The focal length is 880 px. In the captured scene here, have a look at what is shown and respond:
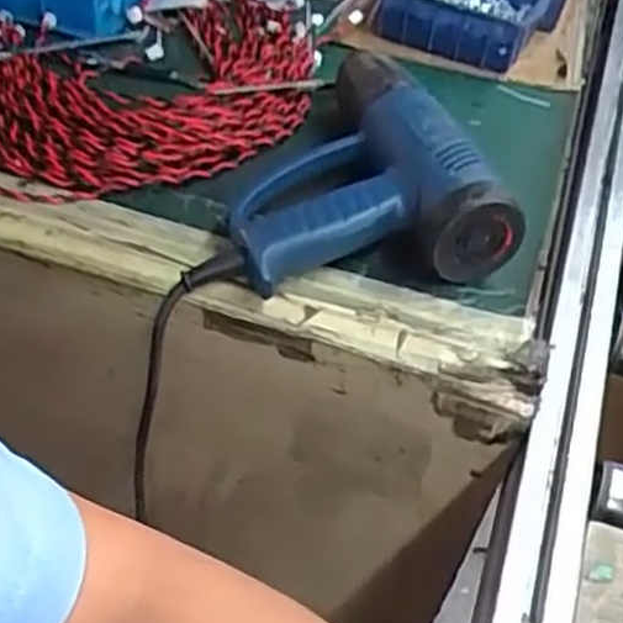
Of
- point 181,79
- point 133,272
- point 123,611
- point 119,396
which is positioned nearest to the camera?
point 123,611

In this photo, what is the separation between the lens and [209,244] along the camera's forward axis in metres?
0.621

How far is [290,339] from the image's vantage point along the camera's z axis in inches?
22.41

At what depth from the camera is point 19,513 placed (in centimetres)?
32.3

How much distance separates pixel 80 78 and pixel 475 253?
39.5 cm

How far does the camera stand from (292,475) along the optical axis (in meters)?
0.652

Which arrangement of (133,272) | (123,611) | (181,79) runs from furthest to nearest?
(181,79), (133,272), (123,611)

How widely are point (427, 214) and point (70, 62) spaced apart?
384mm

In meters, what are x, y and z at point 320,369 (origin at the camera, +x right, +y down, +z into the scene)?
(0.006, 0.038, 0.577)

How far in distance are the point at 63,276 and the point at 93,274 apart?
24 millimetres

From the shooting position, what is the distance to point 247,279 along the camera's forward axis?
1.914ft

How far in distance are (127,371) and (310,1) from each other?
0.480 m

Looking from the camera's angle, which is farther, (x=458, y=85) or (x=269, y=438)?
(x=458, y=85)

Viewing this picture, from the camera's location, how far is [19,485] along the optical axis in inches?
13.11

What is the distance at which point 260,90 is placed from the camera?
757mm

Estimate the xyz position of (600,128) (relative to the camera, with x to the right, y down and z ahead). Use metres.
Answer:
(0.282, -0.178, 0.887)

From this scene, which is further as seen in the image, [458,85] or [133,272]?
[458,85]

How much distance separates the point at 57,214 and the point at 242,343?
16.6 centimetres

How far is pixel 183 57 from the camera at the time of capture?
2.725ft

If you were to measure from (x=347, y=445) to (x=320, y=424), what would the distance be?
2.4 centimetres

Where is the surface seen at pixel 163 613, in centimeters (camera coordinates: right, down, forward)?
(-5.7, 11.7, 33.7)

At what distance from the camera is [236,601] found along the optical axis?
13.70 inches
